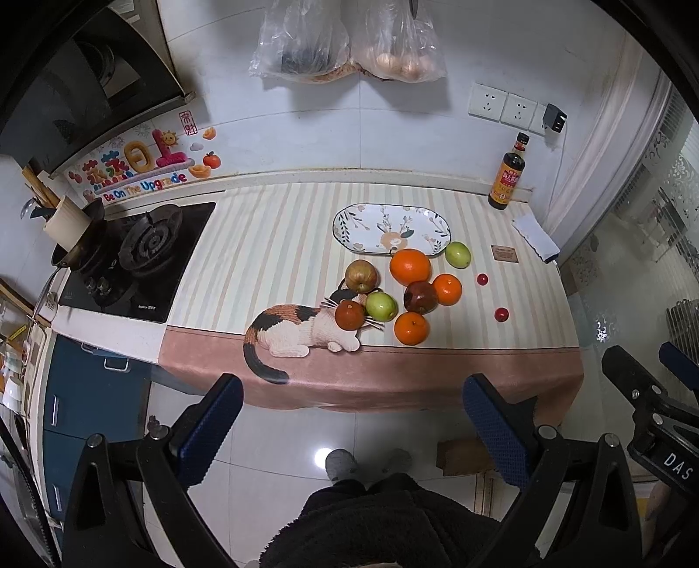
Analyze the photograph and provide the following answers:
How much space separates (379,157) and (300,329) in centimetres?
49.6

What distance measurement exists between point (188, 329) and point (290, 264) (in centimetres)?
27.9

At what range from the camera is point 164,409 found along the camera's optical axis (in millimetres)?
1111

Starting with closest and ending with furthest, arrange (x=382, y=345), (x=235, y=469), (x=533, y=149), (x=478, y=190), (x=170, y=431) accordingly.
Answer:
(x=170, y=431) → (x=382, y=345) → (x=533, y=149) → (x=478, y=190) → (x=235, y=469)

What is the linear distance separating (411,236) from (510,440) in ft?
1.911

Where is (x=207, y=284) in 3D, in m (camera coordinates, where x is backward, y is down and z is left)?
(-0.570, -0.030, 0.340)

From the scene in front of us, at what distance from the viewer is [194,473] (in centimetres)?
6.6

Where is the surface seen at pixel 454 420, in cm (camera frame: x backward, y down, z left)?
(-109.9, 58.1, -48.3)

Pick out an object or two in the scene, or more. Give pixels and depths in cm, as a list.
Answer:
- empty patterned oval plate (359, 222): 63.3 cm
- gas stove (132, 258): 58.6 cm
- dark red apple (420, 296): 47.6 cm

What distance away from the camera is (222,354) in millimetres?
489

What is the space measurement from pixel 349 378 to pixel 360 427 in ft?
2.530

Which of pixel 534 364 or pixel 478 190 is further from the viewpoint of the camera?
pixel 478 190

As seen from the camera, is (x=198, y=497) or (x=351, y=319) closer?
(x=351, y=319)

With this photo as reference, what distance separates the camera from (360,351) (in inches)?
19.29

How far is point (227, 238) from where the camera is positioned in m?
0.637

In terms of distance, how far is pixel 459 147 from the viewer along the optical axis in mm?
592

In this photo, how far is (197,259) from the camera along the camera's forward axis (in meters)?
0.607

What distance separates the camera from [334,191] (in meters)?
0.708
